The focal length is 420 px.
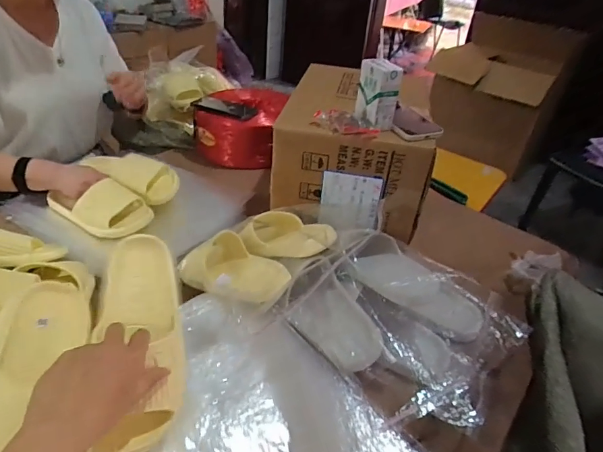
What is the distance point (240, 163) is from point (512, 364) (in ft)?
2.415

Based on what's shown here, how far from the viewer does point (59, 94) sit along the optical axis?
0.923m

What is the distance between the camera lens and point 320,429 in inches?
19.86

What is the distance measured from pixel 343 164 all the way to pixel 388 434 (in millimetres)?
423

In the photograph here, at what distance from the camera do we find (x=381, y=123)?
702 millimetres

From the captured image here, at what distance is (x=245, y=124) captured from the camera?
3.290 ft

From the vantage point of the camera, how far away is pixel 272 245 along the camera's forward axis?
0.711 m

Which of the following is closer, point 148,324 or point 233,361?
point 148,324

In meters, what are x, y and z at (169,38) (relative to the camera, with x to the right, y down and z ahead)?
(-0.611, -0.867, 1.959)

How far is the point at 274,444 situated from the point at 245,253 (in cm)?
29.5

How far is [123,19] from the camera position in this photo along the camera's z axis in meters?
1.923

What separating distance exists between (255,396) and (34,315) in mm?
271

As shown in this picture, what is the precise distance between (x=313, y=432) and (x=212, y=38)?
215.9cm

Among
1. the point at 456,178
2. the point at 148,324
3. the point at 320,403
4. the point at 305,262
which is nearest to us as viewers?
the point at 148,324

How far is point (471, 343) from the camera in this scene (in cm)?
63.9

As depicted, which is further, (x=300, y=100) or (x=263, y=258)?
(x=300, y=100)

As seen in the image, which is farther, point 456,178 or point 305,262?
point 456,178

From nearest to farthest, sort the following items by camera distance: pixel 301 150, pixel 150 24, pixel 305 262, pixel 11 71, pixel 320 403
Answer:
pixel 320 403 < pixel 305 262 < pixel 301 150 < pixel 11 71 < pixel 150 24

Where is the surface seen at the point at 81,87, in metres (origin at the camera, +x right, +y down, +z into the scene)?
(-0.499, -0.314, 0.957)

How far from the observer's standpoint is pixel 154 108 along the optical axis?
1.200 meters

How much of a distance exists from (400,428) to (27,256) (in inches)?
23.46

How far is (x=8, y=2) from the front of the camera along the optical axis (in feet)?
2.780

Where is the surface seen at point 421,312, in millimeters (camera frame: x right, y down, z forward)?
(185, 133, 653)
